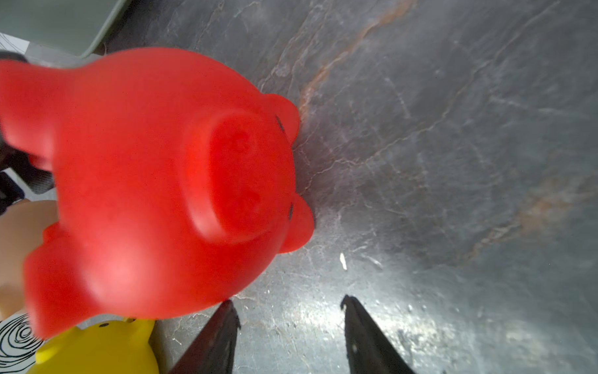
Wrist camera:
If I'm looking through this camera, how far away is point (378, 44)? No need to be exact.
4in
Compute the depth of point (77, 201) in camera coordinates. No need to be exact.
2in
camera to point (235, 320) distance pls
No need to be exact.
4in
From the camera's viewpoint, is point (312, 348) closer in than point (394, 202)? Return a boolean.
false
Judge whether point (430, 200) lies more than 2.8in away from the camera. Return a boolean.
true
